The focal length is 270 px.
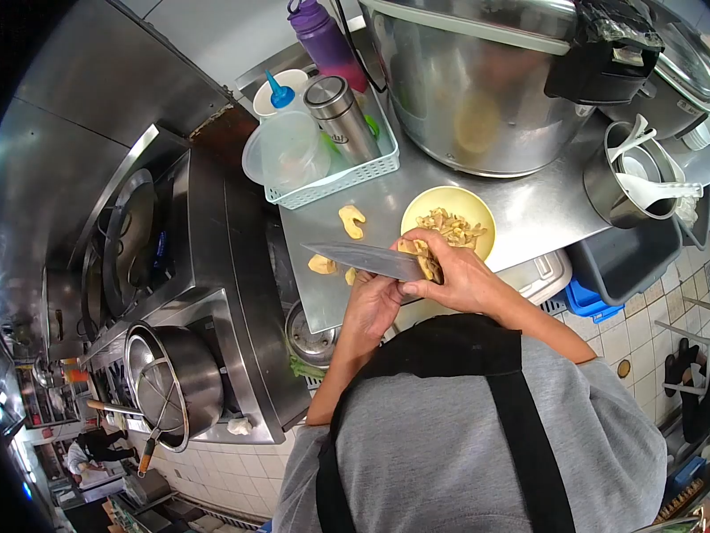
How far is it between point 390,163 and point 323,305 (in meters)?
0.29

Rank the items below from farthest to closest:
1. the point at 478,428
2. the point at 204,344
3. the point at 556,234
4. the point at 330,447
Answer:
the point at 204,344 → the point at 556,234 → the point at 330,447 → the point at 478,428

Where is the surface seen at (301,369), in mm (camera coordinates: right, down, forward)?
(-175, 317, 799)

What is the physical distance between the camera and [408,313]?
24.74 inches

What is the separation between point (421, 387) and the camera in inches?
9.04

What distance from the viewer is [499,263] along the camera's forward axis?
1.431ft

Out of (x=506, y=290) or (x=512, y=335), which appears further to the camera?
(x=506, y=290)

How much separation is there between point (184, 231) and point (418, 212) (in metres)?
0.55

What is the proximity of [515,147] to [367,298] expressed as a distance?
353 millimetres

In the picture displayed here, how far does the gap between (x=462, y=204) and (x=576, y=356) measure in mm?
314

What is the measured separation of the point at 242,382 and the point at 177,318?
28.4 cm

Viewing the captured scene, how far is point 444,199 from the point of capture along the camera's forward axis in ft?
1.48

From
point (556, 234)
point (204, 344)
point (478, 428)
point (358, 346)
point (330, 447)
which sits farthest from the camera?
point (204, 344)

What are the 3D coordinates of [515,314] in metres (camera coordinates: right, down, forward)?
(0.195, 0.058, 0.287)

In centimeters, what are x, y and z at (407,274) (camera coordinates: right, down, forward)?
(6.1, 0.9, 31.5)

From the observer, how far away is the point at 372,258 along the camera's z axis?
0.30 metres

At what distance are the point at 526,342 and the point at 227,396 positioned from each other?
721mm

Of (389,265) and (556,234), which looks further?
(556,234)

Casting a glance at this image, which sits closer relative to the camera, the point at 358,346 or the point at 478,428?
the point at 478,428

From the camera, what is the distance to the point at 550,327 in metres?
0.28

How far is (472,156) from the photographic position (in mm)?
429

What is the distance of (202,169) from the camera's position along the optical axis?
2.198 ft

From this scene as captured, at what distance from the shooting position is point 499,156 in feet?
1.34
